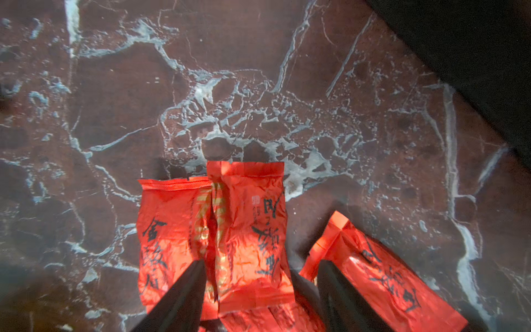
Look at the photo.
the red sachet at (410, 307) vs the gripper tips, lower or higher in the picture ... lower
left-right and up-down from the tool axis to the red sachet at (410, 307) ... right 10 centimetres and down 5 centimetres
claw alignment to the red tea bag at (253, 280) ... left 1 centimetre, down 4 centimetres
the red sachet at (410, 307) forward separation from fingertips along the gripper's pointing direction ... 1 centimetre
